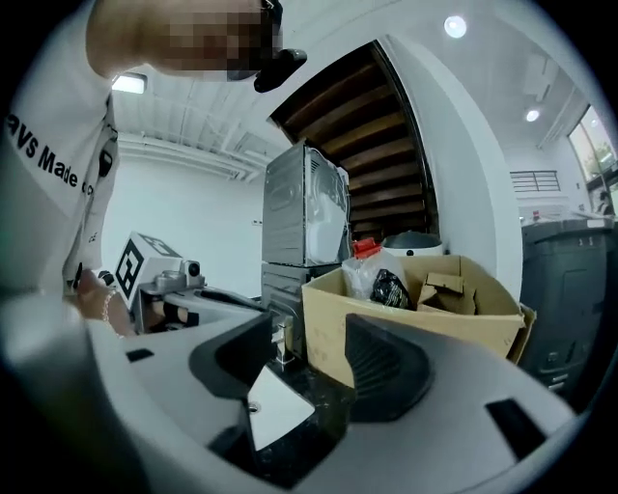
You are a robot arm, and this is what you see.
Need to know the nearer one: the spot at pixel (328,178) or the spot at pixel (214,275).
spot at pixel (328,178)
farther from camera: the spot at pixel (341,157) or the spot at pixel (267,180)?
spot at pixel (341,157)
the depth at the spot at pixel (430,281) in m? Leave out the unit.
0.54
